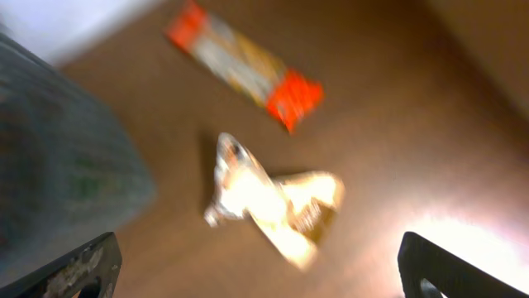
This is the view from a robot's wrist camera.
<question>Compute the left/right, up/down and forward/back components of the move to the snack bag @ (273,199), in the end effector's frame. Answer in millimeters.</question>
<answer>right: 15 mm / down: 172 mm / forward: 273 mm</answer>
